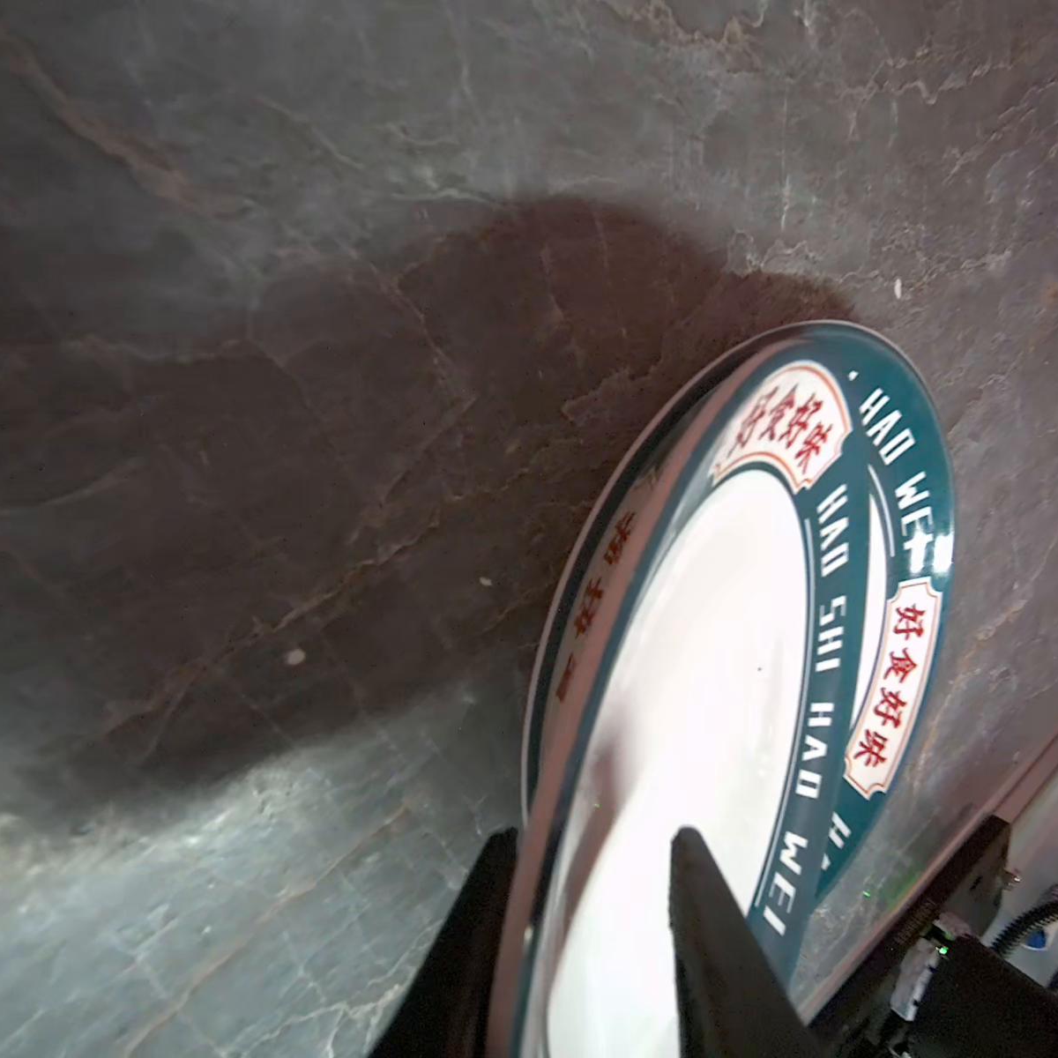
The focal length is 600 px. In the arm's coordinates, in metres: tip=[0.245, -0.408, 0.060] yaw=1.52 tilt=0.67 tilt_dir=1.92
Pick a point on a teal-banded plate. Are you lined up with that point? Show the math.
Teal-banded plate: at (746, 614)
Spot straight below the gripper: (463, 733)
Gap right in the image ≈ 0.081 m
Gap up in the image ≈ 0.010 m
Image right, in the arm's axes = (cos(yaw), sin(yaw)) = (cos(1.52), sin(1.52)) = (0.051, 0.999)
Image up, in the arm's axes = (-sin(yaw), cos(yaw)) = (-0.999, 0.051)
Move = gap right * image right + gap up * image up = 0.081 * (0.051, 0.999) + 0.010 * (-0.999, 0.051) = (-0.006, 0.081) m
Target = tip + move = (0.245, -0.408) + (-0.006, 0.081) = (0.239, -0.327) m
Distance to move = sqrt((-0.006)^2 + 0.081^2) = 0.081 m
Lined up (within 0.02 m)? 0.081 >= 0.02, so no
